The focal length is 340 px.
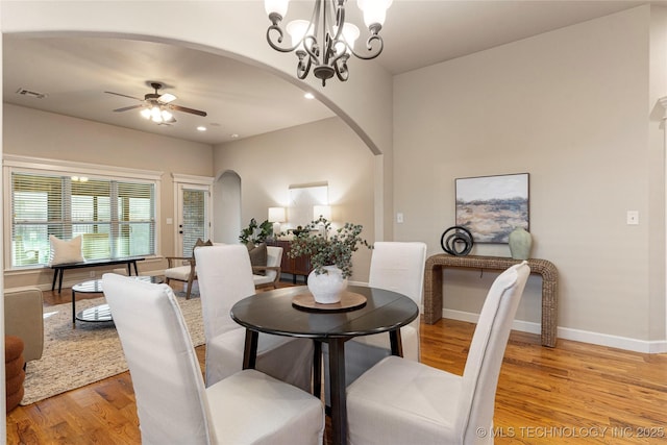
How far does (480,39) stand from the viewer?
11.1 ft

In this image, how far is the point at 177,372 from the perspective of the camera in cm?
100

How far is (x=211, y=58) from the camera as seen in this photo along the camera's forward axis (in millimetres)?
3568

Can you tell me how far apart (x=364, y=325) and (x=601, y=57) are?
3.41 meters

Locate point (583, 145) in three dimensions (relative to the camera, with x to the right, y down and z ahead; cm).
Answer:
(232, -72, 313)

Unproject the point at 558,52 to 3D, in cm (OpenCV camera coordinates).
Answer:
(216, -163, 323)

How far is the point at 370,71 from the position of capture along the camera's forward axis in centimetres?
376

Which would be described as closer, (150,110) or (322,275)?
(322,275)

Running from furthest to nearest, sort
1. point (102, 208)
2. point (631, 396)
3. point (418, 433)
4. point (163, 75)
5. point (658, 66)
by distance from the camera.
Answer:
1. point (102, 208)
2. point (163, 75)
3. point (658, 66)
4. point (631, 396)
5. point (418, 433)

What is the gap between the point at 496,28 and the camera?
3.20 meters

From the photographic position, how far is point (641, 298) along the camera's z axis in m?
2.91

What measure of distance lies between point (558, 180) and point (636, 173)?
0.56 meters

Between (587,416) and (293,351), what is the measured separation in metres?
1.76

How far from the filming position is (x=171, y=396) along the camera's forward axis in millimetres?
1034

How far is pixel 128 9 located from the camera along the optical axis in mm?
1922

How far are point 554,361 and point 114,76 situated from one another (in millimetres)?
5425

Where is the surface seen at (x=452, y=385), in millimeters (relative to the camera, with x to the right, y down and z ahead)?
(507, 691, 1431)

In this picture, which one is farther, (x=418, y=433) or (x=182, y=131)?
(x=182, y=131)

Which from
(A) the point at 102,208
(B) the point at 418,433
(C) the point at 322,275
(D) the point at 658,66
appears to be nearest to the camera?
(B) the point at 418,433

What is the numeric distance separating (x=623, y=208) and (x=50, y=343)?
210 inches

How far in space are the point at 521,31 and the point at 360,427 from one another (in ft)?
12.1

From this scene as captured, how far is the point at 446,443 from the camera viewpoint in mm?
1171

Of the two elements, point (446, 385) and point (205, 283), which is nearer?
point (446, 385)
